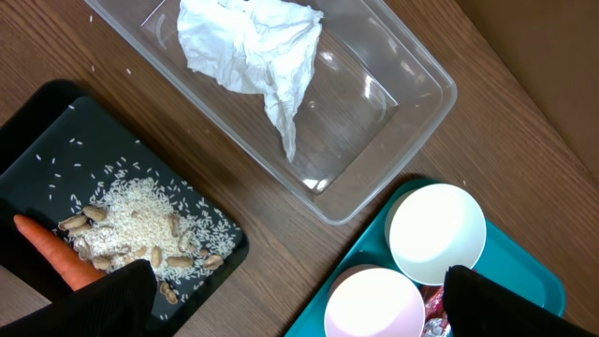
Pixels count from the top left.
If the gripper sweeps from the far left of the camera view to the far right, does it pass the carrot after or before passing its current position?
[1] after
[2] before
2
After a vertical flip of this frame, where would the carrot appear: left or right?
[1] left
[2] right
1
